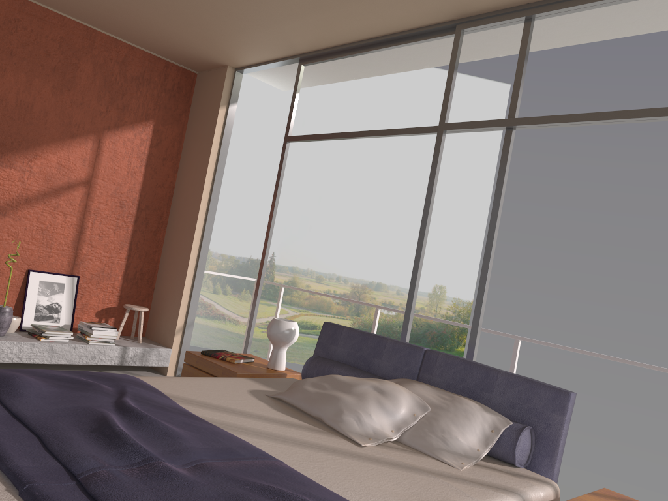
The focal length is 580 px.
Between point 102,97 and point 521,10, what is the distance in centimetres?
391

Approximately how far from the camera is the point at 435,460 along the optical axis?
245 cm

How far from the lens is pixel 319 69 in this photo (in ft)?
17.9

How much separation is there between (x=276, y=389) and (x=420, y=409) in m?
0.92

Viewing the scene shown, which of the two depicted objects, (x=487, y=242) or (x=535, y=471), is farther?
(x=487, y=242)

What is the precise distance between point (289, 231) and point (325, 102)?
5.35 m

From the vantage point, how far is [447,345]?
2320cm

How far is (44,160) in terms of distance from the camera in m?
5.26

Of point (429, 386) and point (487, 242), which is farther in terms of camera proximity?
point (487, 242)

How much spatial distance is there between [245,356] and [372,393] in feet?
5.07

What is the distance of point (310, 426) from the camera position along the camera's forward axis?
263 cm

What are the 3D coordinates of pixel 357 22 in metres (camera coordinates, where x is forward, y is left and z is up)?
(4.32, -0.17, 1.70)

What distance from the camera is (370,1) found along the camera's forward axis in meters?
3.97

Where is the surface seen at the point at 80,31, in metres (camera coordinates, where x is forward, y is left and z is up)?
(5.37, 2.35, 2.03)

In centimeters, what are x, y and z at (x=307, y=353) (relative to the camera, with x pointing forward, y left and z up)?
(2268, 104, -403)

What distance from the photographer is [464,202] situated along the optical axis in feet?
76.9

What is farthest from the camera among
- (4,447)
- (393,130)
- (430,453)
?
(393,130)

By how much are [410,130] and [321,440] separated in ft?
8.14

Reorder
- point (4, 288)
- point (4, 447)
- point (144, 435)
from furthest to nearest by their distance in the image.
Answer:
point (4, 288), point (144, 435), point (4, 447)

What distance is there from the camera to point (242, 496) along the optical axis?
5.33 feet

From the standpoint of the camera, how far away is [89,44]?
5.43 m

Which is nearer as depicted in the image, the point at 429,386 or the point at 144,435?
the point at 144,435

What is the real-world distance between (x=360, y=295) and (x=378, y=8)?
1922 centimetres
